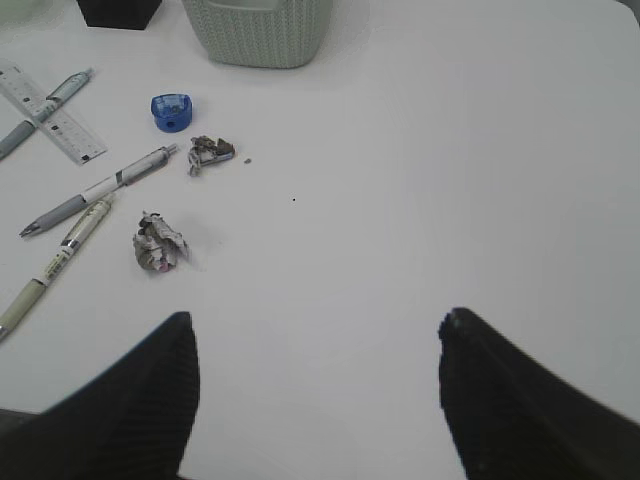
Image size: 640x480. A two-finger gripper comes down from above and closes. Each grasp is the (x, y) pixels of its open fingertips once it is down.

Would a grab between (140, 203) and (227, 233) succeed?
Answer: No

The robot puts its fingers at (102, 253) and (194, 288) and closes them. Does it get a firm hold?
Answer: No

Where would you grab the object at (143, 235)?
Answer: [[122, 261], [194, 230]]

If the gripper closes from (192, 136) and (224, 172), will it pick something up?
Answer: Yes

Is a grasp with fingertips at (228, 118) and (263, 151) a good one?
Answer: No

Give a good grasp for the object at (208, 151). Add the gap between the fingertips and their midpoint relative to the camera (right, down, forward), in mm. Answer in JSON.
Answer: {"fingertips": [[204, 189], [206, 132]], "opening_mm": 72, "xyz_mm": [-107, -57, 450]}

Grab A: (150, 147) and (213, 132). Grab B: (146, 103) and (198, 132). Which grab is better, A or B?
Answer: B

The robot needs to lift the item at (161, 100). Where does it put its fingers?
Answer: [[144, 124], [204, 109]]

